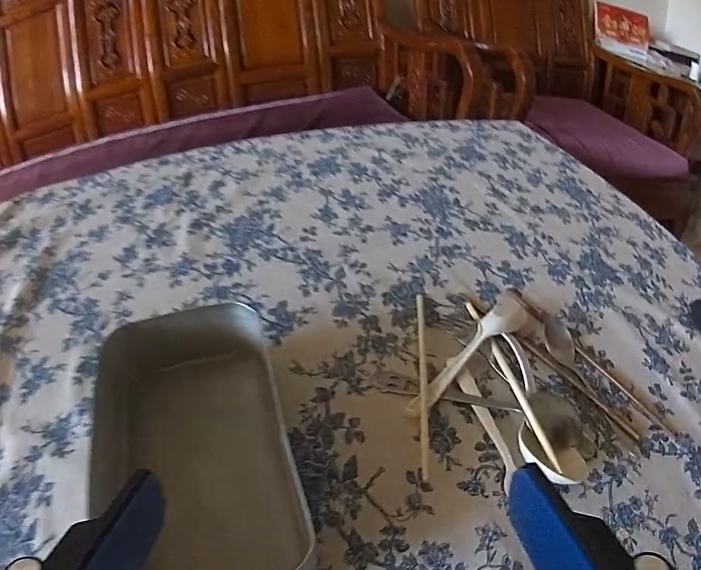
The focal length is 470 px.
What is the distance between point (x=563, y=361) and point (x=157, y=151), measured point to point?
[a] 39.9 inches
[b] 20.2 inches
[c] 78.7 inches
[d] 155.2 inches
a
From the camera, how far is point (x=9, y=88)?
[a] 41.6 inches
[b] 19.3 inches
a
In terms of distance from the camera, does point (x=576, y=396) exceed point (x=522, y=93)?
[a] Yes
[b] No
b
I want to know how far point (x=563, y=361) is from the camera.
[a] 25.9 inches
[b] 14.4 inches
b
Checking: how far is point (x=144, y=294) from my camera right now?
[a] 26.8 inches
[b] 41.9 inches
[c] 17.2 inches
c
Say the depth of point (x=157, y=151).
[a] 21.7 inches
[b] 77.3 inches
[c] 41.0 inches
c
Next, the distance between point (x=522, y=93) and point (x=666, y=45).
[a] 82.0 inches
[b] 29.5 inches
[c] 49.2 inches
c
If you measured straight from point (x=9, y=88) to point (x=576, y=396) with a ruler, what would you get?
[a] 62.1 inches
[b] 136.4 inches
a
